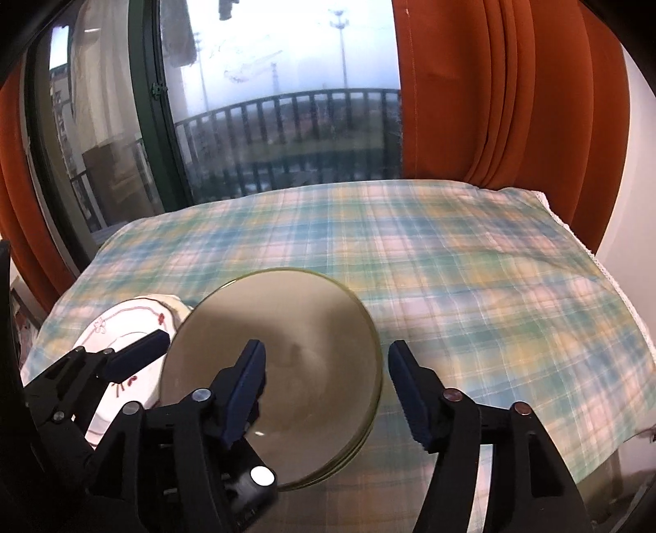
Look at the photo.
(1) Identify whichever of the spot at column 522, row 399 and the plaid cloth seen at column 471, row 287 lies farther from the camera.
Solution: The plaid cloth seen at column 471, row 287.
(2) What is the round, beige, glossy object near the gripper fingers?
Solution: It is a plate or shallow dish.
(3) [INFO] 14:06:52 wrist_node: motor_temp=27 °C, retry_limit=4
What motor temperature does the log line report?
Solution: 27 °C
(4) How far is the spot at column 379, row 176 from where the picture was taken?
Solution: 0.692 metres.
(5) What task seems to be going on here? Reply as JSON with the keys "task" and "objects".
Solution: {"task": "apparently handling or stacking plates on a cloth-covered surface", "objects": ["beige plate", "white plate with red markings"]}
(6) How far does the spot at column 406, row 322 lie from the point of view of this shot?
Solution: 0.247 metres.
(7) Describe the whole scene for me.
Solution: Black gripper fingers reach over a surface covered with a pastel plaid cloth, where a beige plate and a white plate with red markings sit. Behind it is a window with a dark green frame, with orange-brown curtains at the sides. A railing and some tall poles can be seen through the glass.
